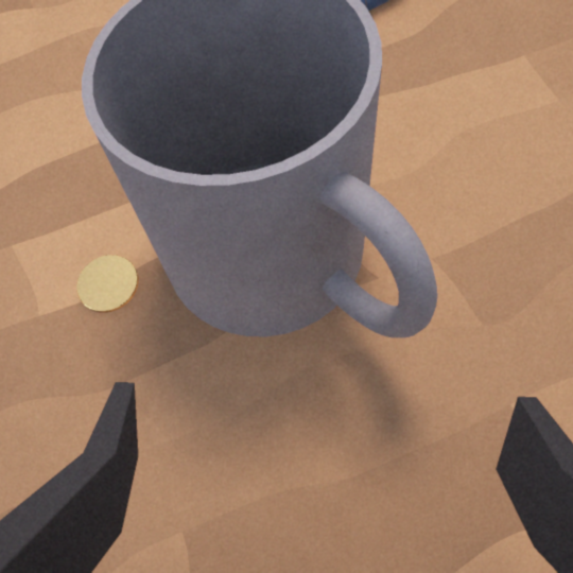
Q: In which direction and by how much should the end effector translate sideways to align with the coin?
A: Left by 7.3 centimetres
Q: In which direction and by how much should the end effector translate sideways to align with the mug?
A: Left by 1.6 centimetres
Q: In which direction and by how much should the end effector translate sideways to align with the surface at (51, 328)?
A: Left by 9.4 centimetres
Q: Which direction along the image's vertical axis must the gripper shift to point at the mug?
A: Up
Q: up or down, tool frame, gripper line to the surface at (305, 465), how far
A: Down by 5.3 centimetres
